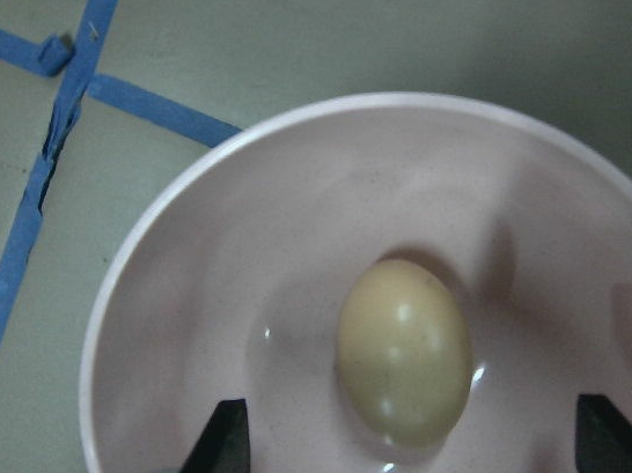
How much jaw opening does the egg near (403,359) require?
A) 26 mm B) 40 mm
B) 40 mm
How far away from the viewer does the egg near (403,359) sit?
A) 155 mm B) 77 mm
A) 155 mm
